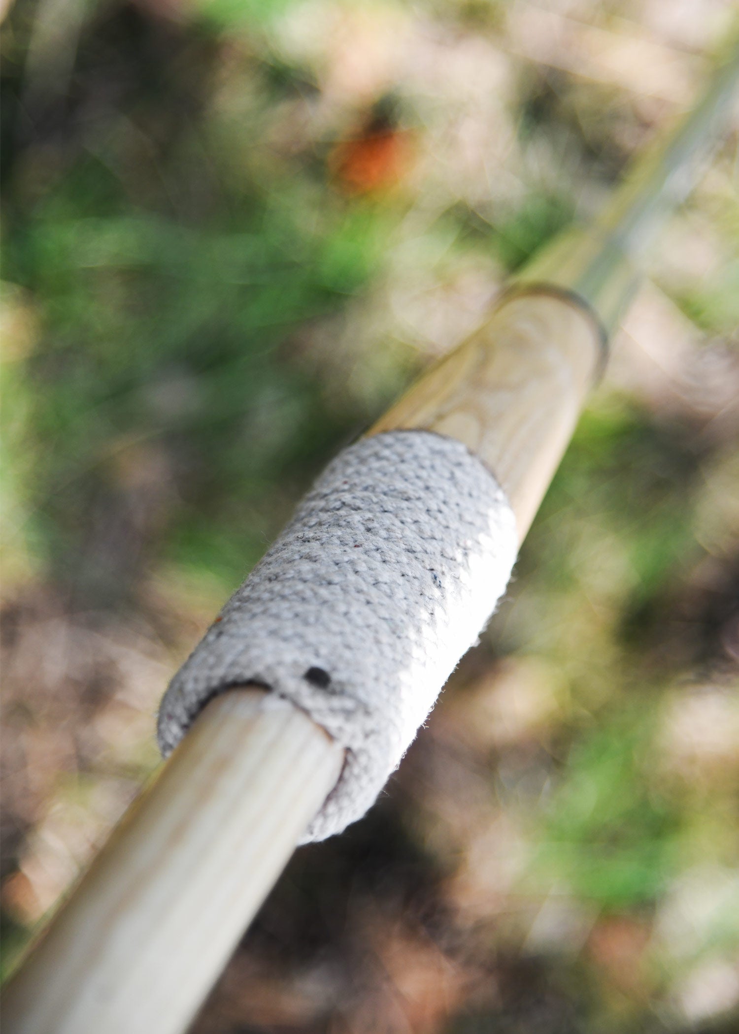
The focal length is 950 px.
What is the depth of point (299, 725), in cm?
15.9
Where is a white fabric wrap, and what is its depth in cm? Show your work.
Position in the image: (363, 605)
Edges: (168, 751), (469, 453)
Span in pixels = √((469 − 168)² + (751 − 453)²) = 424 px
Actual span ≈ 8.0 cm
Distance from the camera = focal length × actual span / span in pixels = 950 × 8.0 / 424 = 17.9 cm
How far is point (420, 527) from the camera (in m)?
0.195
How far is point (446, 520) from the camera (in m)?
0.198
